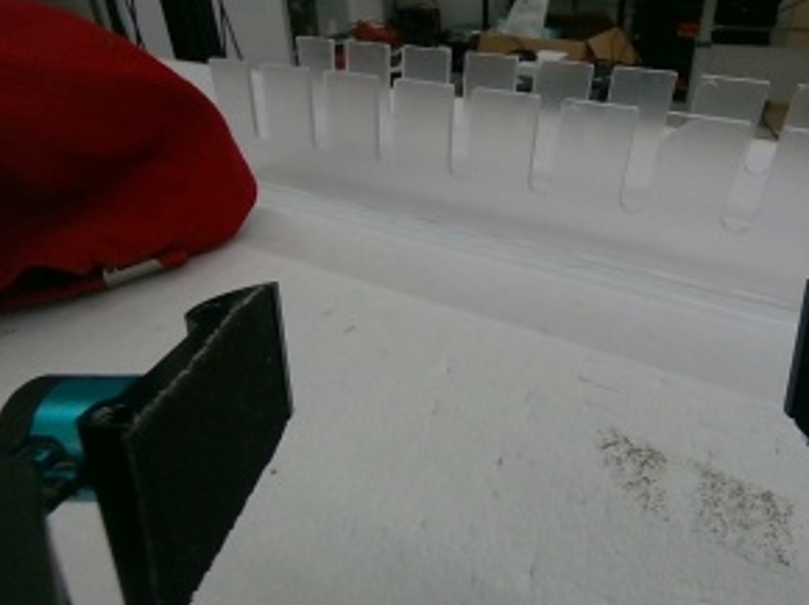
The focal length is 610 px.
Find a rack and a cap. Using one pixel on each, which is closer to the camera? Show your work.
Rack: at (553, 165), depth ≈ 24.1 cm
Cap: at (37, 151), depth ≈ 20.5 cm
Depths: 20.5 < 24.1
Closer to the camera: cap
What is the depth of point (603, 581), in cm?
13.7
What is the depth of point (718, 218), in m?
0.219
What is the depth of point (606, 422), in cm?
17.8
